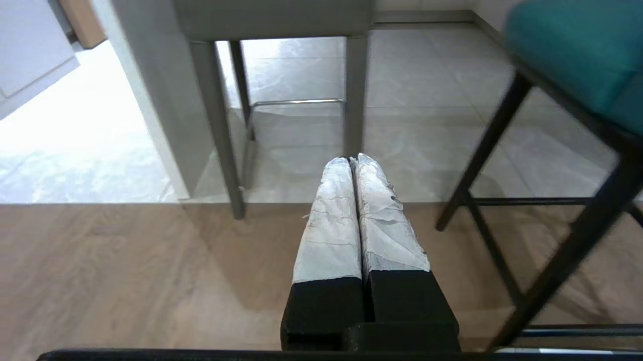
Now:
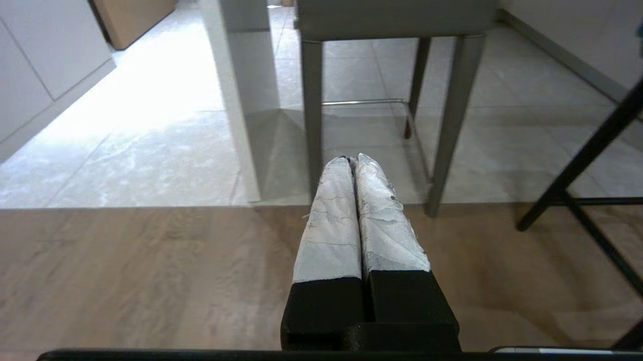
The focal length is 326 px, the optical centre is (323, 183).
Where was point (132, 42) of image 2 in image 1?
[100, 41]
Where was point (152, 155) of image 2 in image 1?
[95, 152]
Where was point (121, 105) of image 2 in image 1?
[76, 103]
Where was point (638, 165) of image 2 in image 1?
[570, 166]
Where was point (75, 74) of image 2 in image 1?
[31, 72]
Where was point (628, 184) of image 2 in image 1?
[556, 185]
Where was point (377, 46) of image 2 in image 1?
[340, 47]
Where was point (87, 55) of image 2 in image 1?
[45, 54]
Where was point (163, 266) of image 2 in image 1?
[81, 262]
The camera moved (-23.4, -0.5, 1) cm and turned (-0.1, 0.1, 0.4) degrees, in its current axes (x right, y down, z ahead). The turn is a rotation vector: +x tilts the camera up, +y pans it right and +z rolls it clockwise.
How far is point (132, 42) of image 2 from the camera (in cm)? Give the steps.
In image 1: (100, 41)
Lens distortion: small
Corrected for the turn = (100, 41) rotated by (0.1, -0.1, -0.4) degrees = (98, 42)
Shift in x = 98 - 132 = -34 px
Pixels from centre = 98 - 323 = -225 px
Depth = (focal length * move right - pixels from centre * move ahead) / shift = (326 * (-23.4) - (-225) * 1) / (-34) = (-7628.4 - (-225)) / (-34) = -7403.4 / (-34) = 217.7 cm
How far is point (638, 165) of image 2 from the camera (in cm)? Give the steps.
In image 1: (570, 166)
Lens distortion: small
Corrected for the turn = (570, 166) rotated by (0.1, -0.1, -0.4) degrees = (569, 164)
Shift in x = 569 - 638 = -69 px
Pixels from centre = 569 - 323 = 246 px
Depth = (focal length * move right - pixels from centre * move ahead) / shift = (326 * (-23.4) - 246 * 1) / (-69) = (-7628.4 - 246) / (-69) = -7874.4 / (-69) = 114.1 cm
